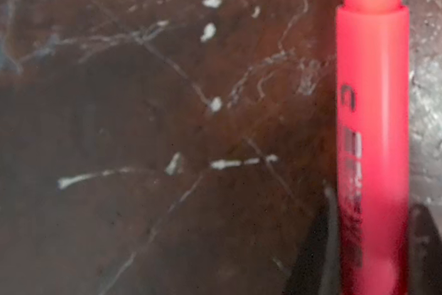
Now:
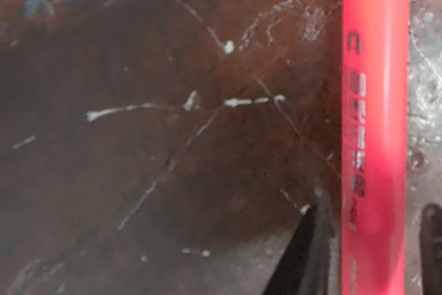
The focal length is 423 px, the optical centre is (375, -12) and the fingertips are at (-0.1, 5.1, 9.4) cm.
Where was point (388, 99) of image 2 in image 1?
[387, 158]
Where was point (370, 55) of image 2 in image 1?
[366, 111]
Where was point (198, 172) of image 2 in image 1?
[181, 241]
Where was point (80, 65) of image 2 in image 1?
[50, 128]
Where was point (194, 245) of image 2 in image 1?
out of view
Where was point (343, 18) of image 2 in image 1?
[337, 71]
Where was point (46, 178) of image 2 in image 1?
[12, 253]
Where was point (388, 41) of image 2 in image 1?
[385, 94]
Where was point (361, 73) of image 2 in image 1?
[357, 131]
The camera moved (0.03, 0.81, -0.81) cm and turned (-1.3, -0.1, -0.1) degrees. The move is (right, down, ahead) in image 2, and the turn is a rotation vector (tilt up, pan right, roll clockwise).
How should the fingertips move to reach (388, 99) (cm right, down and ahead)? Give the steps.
Match in image 1: (387, 158)
Lens distortion: small
Without the rotation = (387, 158) rotated by (1.3, 0.1, 0.1) degrees = (387, 147)
Disparity in y = 147 − 99 = 48 px
Pixels from centre = 147 − (-12) = 159 px
Depth = (focal length × move down − pixels from centre × move ahead) ÷ disparity = (423 × 0.81 − 159 × (-0.81)) ÷ 48 = (342.63 − (-128.79)) ÷ 48 = 471.42 ÷ 48 = 9.8 cm
Right of the camera ≈ 0.3 cm
Down from the camera ≈ 2.4 cm
Offset = (right, down, depth) − fingertips = (0.3, 2.4, 9.8) − (-0.1, 5.1, 9.4) = (0.4, -2.7, 0.4) cm
Between the fingers? no
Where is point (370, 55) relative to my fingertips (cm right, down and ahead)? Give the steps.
Match in image 1: (366, 111)
Lens distortion: small
Without the rotation = (366, 111) rotated by (1.3, 0.1, 0.1) degrees = (367, 101)
Disparity in y = 101 − 55 = 46 px
Pixels from centre = 101 − (-12) = 113 px
Depth = (focal length × move down − pixels from centre × move ahead) ÷ disparity = (423 × 0.81 − 113 × (-0.81)) ÷ 46 = (342.63 − (-91.53)) ÷ 46 = 434.16 ÷ 46 = 9.4 cm
Right of the camera = (x − centre x) × depth ÷ focal length = (370 − 375) × 9.4 ÷ 423 = -0.1 cm
Down from the camera = (y − centre y) × depth ÷ focal length = (55 − (-12)) × 9.4 ÷ 423 = 1.5 cm
Offset = (right, down, depth) − fingertips = (-0.1, 1.5, 9.4) − (-0.1, 5.1, 9.4) = (0.0, -3.6, 0.0) cm
Between the fingers? no
